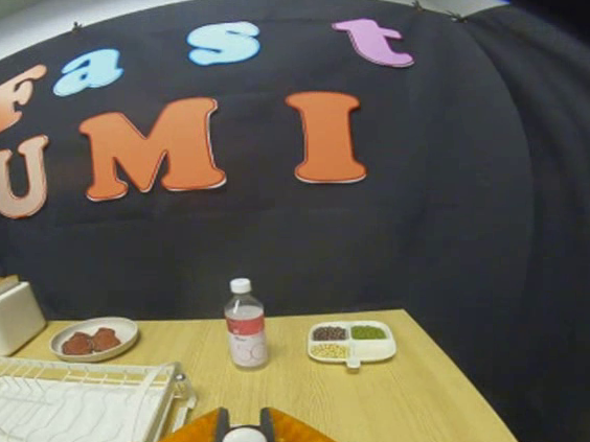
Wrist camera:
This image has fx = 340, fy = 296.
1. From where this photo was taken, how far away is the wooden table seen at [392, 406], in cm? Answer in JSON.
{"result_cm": 40.4}
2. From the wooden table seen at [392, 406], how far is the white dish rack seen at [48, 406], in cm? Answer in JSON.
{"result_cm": 53.3}
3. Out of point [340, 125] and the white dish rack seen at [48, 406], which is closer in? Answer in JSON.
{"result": "white dish rack seen at [48, 406]"}
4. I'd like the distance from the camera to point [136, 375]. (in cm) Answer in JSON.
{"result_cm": 44.8}
